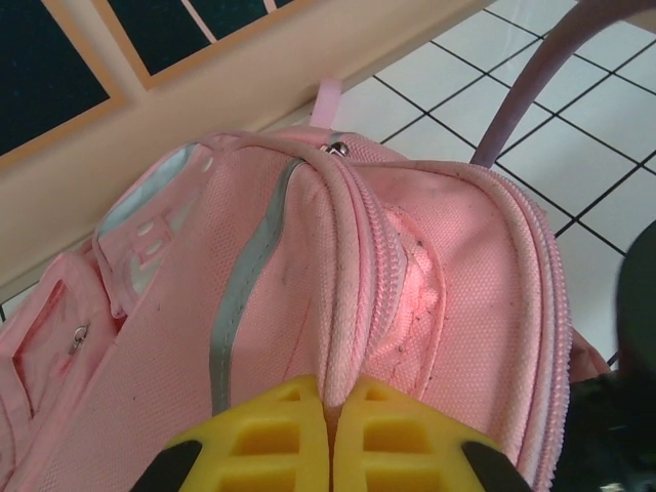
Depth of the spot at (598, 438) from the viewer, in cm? 12.8 cm
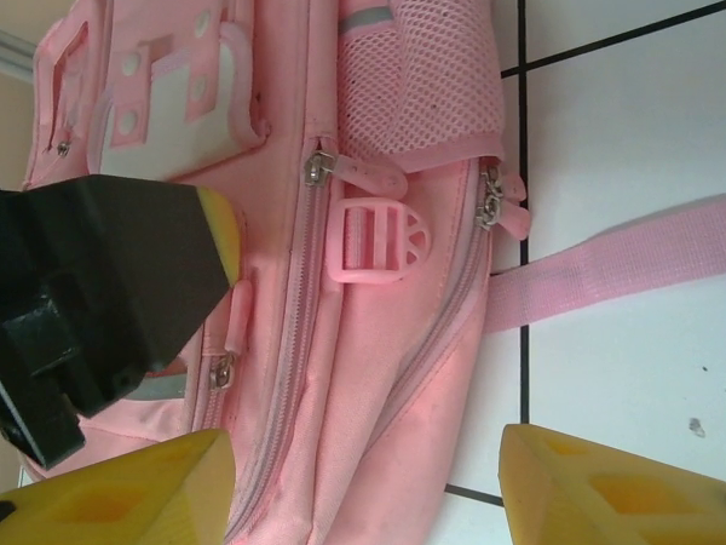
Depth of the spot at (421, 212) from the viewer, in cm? 19.3 cm
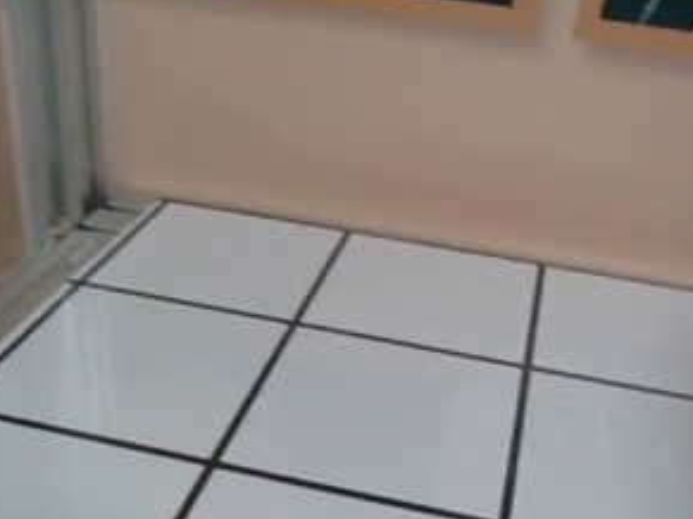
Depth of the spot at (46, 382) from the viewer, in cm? 35.2 cm
